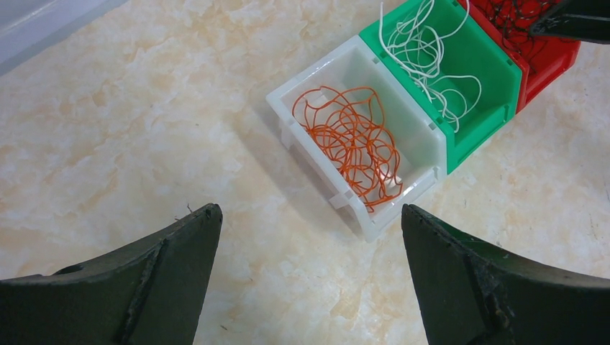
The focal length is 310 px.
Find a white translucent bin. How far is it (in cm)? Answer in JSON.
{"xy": [350, 68], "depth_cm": 34.7}
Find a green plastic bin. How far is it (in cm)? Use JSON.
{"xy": [475, 57], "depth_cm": 35.9}
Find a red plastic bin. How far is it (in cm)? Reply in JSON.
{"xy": [543, 55], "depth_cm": 40.0}
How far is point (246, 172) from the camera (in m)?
0.363
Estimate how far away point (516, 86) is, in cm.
34.4
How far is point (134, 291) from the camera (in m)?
0.077
